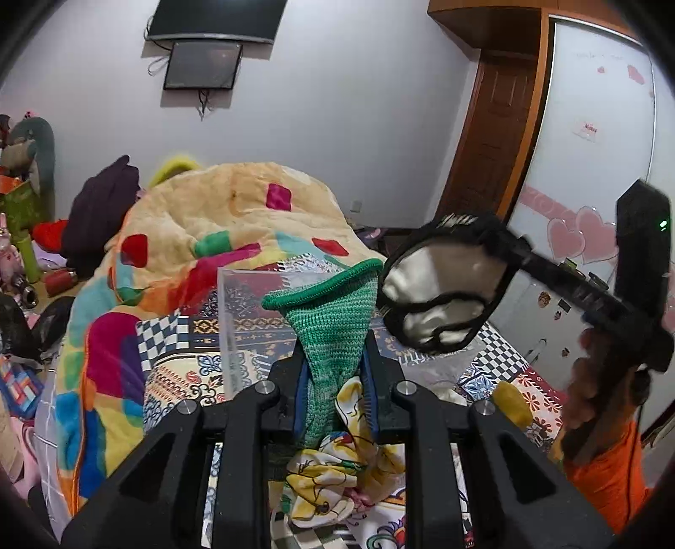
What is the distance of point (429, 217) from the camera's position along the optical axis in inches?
95.40

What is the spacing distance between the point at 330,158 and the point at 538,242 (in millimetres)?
1400

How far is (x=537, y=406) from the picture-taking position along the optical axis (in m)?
0.260

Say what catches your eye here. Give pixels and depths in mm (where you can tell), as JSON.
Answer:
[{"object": "green knitted glove", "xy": [333, 321], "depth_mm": 110}, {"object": "wardrobe", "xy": [591, 148]}, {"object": "clear plastic box", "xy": [249, 330]}, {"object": "bulky patchwork blanket", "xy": [220, 228], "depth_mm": 631}]

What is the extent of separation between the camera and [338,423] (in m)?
0.099

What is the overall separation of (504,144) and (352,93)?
4.068ft

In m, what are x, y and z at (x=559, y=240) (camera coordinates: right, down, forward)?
(1.068, -0.157, 0.910)

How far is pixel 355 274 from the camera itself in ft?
0.397

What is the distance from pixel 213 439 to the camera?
2.51 inches

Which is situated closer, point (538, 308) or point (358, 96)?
point (538, 308)

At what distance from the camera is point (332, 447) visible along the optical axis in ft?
0.296

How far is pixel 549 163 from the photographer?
0.887 metres

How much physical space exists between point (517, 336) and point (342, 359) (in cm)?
95.2

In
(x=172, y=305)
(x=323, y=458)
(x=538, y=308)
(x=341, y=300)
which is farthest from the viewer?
(x=538, y=308)

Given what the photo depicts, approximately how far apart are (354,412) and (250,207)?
0.712 m

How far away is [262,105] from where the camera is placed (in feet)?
4.103

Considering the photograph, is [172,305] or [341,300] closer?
[341,300]

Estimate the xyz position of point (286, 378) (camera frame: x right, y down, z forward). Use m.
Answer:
(-0.019, 0.039, 0.089)
